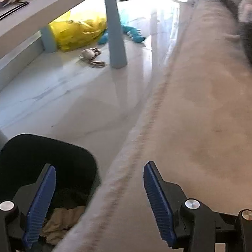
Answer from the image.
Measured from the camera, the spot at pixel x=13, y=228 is 63 millimeters away.
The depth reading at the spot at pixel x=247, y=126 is 175 millimeters.
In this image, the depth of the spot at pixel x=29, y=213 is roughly 74 millimeters.
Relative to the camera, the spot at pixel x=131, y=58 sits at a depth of 975 millimeters.
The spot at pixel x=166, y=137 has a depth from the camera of 179 millimeters.
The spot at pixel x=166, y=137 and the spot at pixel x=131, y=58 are 870 millimeters apart.
